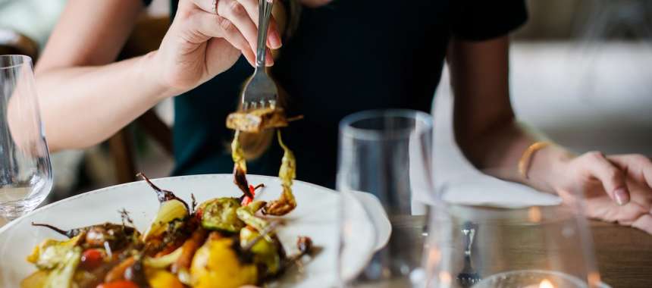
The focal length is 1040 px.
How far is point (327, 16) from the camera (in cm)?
125.6
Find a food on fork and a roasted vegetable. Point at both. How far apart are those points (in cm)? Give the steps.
Food on fork: pixel (257, 120), depth ≈ 84.9 cm
Roasted vegetable: pixel (99, 235), depth ≈ 81.4 cm
Gap across the image ≈ 15.2 cm
Depth gap = 84.9 - 81.4 = 3.5 cm
Straight-line distance = √(gap across the image² + depth gap²) = √(15.2² + 3.5²) = 15.6 cm
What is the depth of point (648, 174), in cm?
95.8
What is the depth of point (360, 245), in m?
0.679
